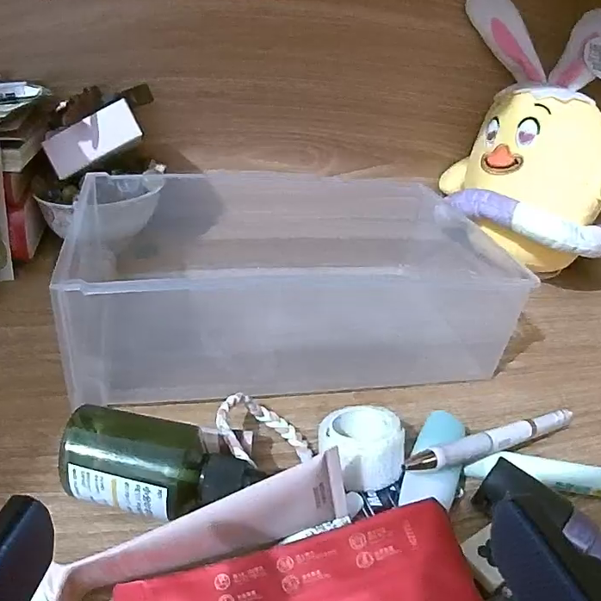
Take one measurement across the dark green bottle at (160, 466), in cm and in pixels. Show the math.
True size: about 3.9 cm
Opposite edges: (150, 515), (170, 421)
Size in the image = sqrt((170 - 150)^2 + (515 - 421)^2) = 96 px
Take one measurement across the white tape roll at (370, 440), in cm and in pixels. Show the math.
True size: about 4.1 cm
Opposite edges: (361, 405), (361, 492)
Size in the image = 492 - 405 = 87 px
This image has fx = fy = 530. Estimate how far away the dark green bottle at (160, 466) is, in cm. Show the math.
Distance = focal length * true size / size in the image = 530 * 3.9 / 96 = 21.5 cm
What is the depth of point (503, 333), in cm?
29.8
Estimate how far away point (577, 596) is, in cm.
6.8
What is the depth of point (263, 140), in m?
0.465
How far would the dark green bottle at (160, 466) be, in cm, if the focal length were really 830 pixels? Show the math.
Distance = focal length * true size / size in the image = 830 * 3.9 / 96 = 33.7 cm
